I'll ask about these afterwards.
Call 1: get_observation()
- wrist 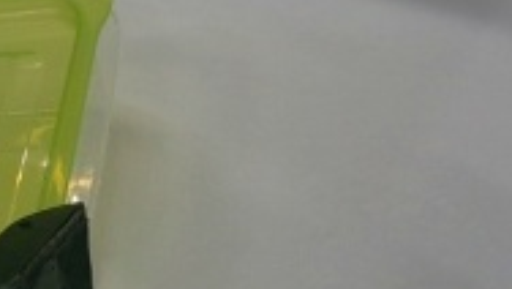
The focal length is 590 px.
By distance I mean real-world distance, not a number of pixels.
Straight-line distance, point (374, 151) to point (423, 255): four centimetres.
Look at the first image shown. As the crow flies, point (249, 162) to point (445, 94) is seven centimetres.
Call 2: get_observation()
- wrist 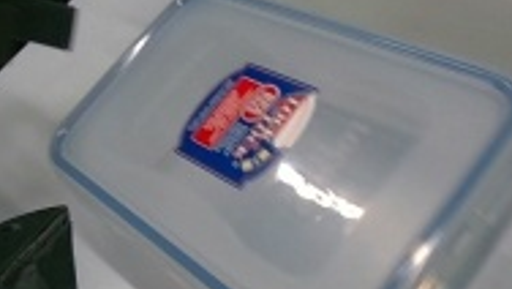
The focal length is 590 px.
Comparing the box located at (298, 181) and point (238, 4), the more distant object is point (238, 4).
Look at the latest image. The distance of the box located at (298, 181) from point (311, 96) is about four centimetres.
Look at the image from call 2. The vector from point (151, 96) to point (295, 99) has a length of eight centimetres.
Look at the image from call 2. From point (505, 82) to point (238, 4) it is thirteen centimetres.
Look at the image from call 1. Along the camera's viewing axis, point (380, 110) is twenty centimetres out.
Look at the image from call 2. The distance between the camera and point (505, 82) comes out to twenty centimetres.
